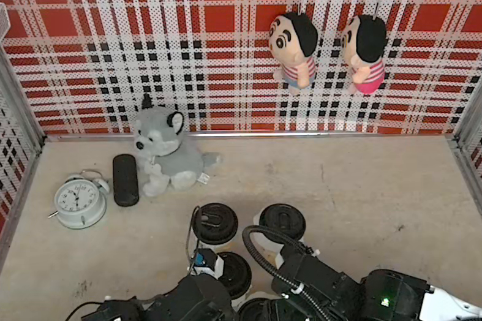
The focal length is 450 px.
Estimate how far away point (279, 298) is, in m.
0.54
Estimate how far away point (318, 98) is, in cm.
121.8
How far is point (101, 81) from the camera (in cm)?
114.7
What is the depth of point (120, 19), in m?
1.01
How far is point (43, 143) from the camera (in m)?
1.25
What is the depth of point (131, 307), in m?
0.53
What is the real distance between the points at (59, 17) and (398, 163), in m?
0.91
